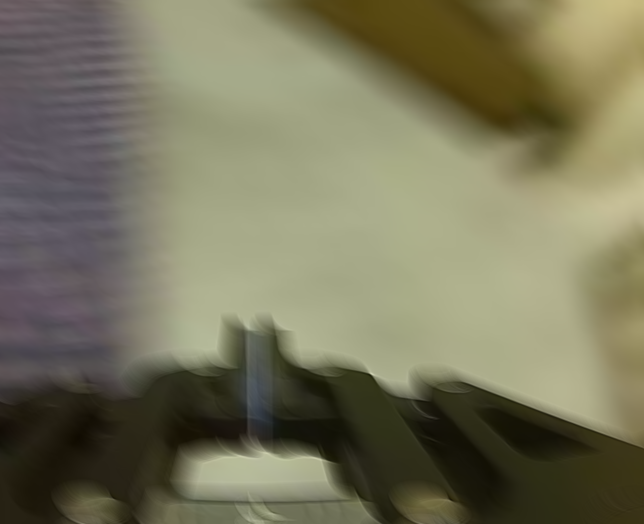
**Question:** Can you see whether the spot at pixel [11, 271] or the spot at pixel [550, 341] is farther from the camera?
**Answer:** The spot at pixel [550, 341]

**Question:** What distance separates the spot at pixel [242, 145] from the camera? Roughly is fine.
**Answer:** 0.39 m

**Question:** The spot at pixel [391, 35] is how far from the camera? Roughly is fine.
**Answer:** 1.26 m

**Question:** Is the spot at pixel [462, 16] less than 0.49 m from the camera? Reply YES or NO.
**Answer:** NO

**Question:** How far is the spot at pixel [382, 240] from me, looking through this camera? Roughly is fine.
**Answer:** 0.41 m

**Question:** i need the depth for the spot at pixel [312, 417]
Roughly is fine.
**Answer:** 0.09 m

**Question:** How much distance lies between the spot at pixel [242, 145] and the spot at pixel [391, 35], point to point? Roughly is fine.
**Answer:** 1.00 m

